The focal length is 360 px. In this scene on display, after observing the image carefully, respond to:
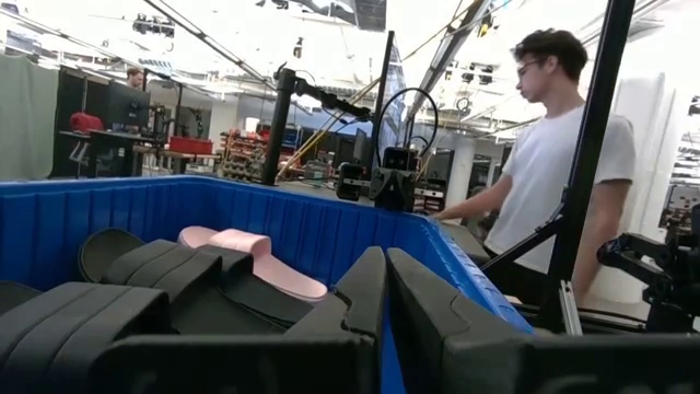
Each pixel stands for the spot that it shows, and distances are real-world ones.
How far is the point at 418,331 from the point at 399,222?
49.6 cm

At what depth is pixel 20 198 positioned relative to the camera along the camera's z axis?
336 millimetres

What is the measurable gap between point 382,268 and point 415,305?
0.017 metres

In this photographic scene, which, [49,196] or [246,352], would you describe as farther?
[49,196]

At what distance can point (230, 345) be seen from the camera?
3.5cm

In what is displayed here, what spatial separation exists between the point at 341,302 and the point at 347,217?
1.713 ft

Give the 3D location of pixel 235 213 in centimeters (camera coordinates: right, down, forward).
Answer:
(-21.6, 2.5, 65.2)

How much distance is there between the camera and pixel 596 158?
65.6 cm

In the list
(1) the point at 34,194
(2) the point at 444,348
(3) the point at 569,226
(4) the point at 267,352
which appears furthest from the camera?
(3) the point at 569,226

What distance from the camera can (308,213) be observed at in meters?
0.612

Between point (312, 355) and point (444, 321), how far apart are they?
3.5 centimetres

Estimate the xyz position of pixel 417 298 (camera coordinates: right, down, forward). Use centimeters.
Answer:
(1.3, 2.0, 7.3)

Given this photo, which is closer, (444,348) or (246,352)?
(246,352)

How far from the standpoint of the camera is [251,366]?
0.035 meters

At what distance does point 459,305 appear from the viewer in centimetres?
6.8

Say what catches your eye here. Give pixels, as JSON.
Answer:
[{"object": "white T-shirt", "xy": [552, 164]}]

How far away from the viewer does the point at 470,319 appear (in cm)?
6.3

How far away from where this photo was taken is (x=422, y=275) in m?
0.084
